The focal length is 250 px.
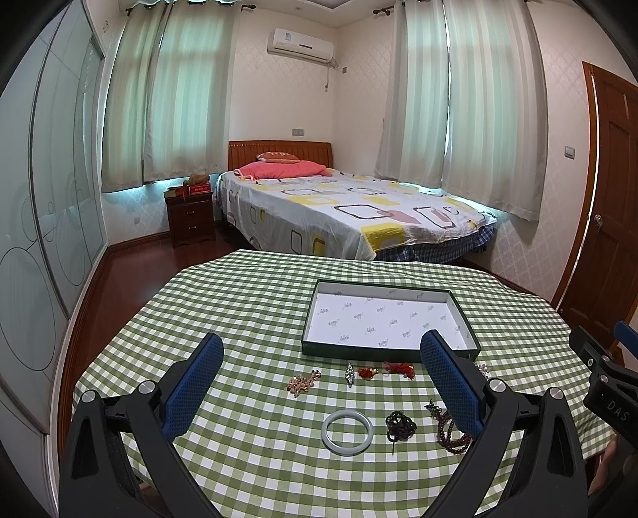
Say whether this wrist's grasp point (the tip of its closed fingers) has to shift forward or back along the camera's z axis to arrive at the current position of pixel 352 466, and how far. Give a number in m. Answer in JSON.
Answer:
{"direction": "forward", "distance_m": 0.094}

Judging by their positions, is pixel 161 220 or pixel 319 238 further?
pixel 161 220

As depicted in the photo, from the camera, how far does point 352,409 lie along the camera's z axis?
30.6 cm

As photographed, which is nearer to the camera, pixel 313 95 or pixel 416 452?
pixel 416 452

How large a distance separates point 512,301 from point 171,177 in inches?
104.26

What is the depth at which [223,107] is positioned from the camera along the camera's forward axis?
191.3cm

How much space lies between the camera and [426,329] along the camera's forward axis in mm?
466

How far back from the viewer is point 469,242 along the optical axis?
53.64 inches

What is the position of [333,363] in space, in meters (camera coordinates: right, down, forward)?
(0.019, 0.161, 0.388)

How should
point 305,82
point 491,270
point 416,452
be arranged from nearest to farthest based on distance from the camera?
point 416,452 < point 491,270 < point 305,82

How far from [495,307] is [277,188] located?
1475 millimetres

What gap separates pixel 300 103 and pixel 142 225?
2.284 metres

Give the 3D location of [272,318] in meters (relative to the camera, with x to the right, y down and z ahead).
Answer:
(-0.102, 0.106, 0.484)

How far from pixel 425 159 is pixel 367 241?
1.542 m

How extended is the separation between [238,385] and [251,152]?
2.575 metres

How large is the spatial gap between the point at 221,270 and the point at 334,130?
2851 mm

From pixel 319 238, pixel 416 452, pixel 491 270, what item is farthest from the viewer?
pixel 491 270

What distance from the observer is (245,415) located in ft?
0.929

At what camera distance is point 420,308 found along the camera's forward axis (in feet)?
1.749

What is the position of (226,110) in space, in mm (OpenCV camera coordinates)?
(-958, -1560, 1947)

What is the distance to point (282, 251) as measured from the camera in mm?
1277

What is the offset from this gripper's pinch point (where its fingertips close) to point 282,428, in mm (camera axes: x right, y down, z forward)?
(-53, 181, 140)

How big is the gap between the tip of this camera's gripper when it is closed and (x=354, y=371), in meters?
0.284

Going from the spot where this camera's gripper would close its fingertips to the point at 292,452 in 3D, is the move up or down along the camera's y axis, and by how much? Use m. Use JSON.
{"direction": "down", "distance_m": 0.197}

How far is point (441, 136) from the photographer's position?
168.8 cm

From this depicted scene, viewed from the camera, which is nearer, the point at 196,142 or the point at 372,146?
the point at 196,142

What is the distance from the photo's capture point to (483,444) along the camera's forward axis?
0.041 m
